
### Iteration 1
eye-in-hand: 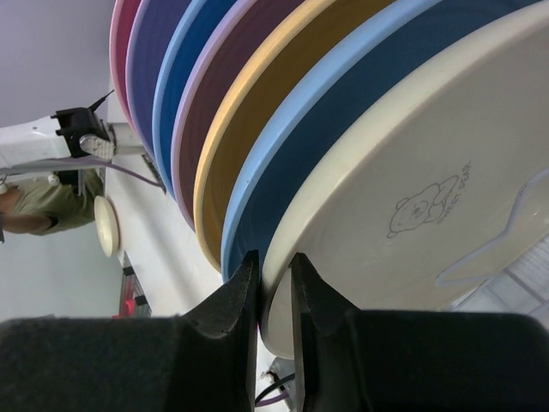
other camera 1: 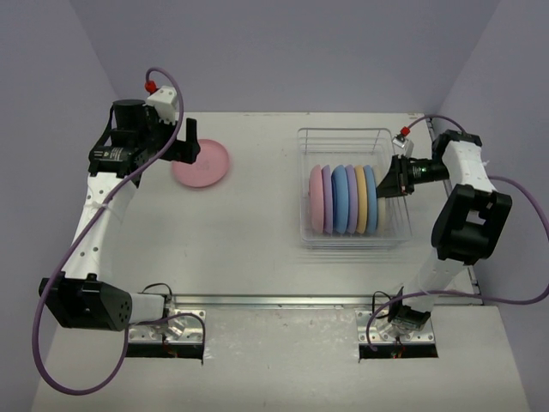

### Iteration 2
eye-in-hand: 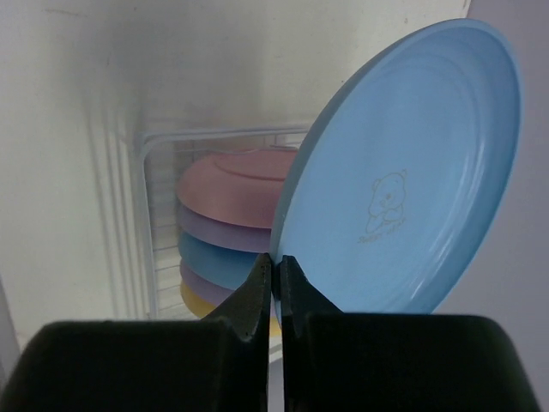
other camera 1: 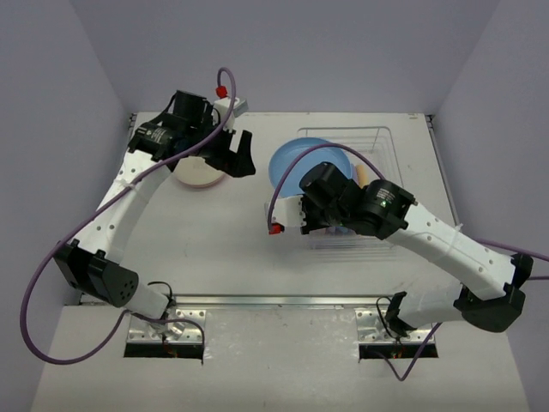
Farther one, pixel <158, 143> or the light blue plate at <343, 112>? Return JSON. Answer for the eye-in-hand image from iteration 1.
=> {"result": "pixel <158, 143>"}
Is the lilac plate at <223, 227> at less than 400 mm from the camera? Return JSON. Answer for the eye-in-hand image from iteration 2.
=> {"result": true}
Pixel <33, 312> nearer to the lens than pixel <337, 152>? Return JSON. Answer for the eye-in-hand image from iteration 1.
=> {"result": false}
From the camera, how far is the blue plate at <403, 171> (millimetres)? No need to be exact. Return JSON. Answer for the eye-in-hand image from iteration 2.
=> {"result_mm": 194}
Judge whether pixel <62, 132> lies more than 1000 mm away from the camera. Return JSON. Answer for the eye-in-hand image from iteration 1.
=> {"result": false}
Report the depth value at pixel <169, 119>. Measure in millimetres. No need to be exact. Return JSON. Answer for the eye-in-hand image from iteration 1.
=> {"result_mm": 151}
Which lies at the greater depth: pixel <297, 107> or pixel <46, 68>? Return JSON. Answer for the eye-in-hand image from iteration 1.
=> {"result": "pixel <46, 68>"}
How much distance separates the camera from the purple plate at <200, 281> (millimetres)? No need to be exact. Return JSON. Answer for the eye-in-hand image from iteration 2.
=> {"result_mm": 310}
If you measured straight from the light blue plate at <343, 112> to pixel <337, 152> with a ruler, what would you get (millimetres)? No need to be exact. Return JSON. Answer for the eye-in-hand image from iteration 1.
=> {"result_mm": 28}
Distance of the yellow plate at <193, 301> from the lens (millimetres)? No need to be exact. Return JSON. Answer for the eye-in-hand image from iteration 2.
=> {"result_mm": 326}
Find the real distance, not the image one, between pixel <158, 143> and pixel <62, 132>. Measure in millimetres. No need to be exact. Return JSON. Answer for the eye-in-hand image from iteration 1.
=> {"result_mm": 525}
